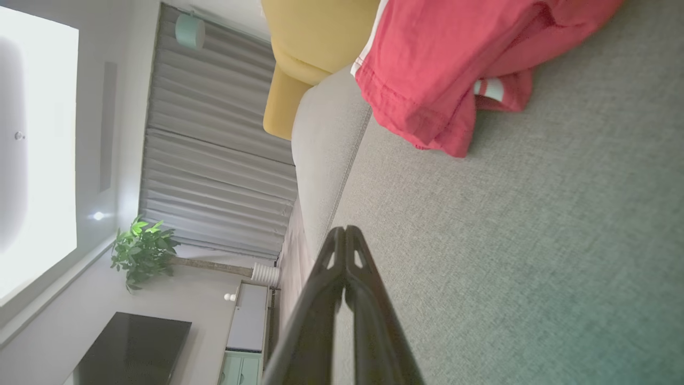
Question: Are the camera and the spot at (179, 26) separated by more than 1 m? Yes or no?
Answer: Yes

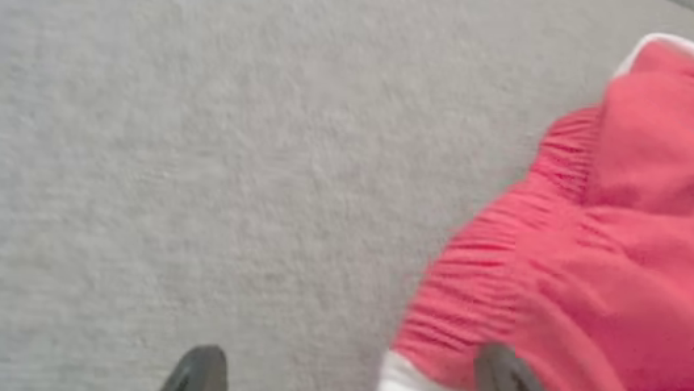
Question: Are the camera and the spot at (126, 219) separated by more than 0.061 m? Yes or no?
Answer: Yes

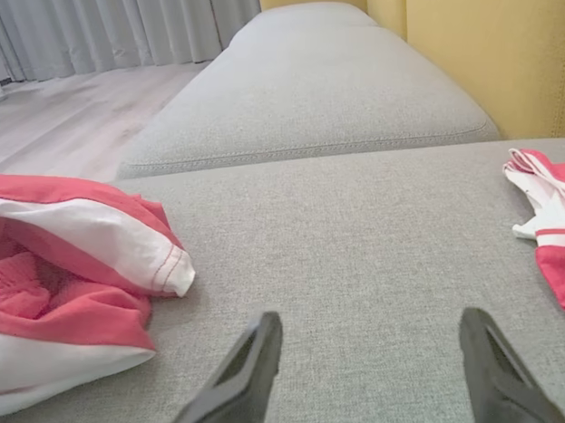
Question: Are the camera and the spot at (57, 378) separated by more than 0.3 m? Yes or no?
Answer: No

